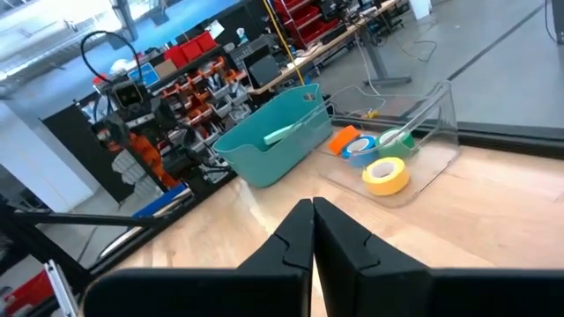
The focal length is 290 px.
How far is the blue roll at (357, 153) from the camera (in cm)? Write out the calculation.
Real size ≈ 5.7 cm
Endpoints: (347, 159), (376, 145)
Apparent size = √((376 - 347)² + (159 - 145)²) = 32 px
Depth = focal length · real size / apparent size = 290 · 5.7 / 32 = 51.7 cm
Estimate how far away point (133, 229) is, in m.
0.809
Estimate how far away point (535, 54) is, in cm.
227.6
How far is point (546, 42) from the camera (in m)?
2.327
